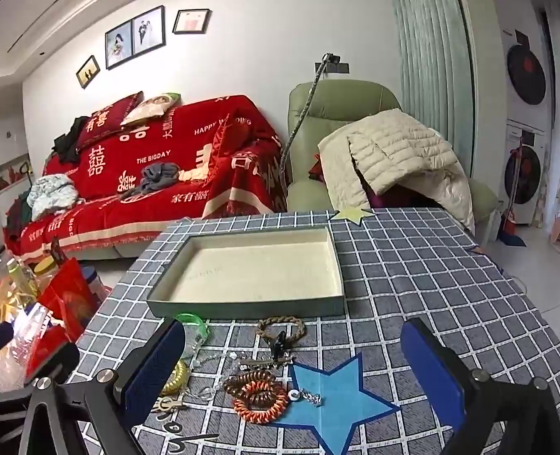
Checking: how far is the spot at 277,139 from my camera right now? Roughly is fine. 174 centimetres
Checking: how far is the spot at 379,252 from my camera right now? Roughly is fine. 46 centimetres
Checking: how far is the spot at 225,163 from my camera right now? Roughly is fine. 113 centimetres
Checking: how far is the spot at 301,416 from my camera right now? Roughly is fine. 20 centimetres
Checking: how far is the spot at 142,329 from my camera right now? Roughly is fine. 33 centimetres
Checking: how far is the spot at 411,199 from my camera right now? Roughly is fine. 82 centimetres
